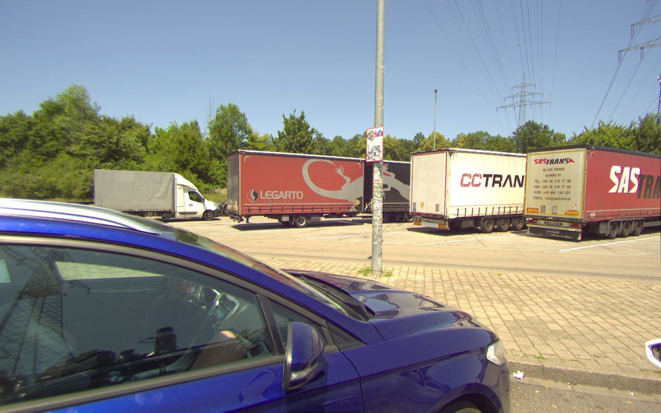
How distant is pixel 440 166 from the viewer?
52.5 feet

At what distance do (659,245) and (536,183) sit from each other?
485cm

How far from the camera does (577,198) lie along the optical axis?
1404 cm

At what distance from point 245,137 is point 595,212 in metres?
36.1

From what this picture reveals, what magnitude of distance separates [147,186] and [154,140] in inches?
998

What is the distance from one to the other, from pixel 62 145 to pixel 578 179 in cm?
5295

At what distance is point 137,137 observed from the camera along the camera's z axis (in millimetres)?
40209

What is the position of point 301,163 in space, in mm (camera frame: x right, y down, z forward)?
(-1773, -2458, 18987)

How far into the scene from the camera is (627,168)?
53.5 ft

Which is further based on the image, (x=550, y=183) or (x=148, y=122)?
(x=148, y=122)

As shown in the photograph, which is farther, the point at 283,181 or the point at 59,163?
the point at 59,163

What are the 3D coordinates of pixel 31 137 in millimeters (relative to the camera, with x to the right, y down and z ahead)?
(-33628, -7695, 37746)

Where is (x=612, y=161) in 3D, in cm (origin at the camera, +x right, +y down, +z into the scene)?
(1277, -206, 1548)

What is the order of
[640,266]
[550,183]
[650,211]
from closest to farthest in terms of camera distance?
[640,266]
[550,183]
[650,211]

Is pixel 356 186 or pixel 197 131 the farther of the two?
pixel 197 131

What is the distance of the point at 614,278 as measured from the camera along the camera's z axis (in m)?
6.31

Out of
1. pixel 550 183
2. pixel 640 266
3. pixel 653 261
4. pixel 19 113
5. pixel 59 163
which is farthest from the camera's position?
pixel 19 113

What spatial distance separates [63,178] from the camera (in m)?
27.8

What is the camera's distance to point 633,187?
1678 cm

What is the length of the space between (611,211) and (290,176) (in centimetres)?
1568

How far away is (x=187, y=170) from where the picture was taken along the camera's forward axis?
33.0 metres

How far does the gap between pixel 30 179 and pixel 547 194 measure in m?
36.3

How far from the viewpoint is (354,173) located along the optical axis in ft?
68.3
